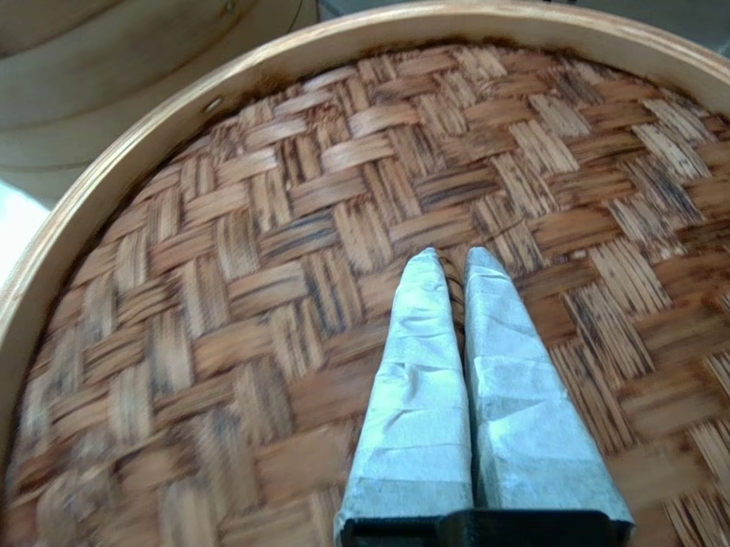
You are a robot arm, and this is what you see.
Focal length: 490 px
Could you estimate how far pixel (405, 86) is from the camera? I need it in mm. 183
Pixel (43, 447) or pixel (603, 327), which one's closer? pixel (603, 327)
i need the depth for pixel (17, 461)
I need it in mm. 154
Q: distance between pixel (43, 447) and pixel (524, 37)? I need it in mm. 211
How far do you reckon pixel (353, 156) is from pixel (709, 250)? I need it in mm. 114
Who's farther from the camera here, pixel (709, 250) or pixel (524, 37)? pixel (524, 37)
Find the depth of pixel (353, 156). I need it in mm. 170
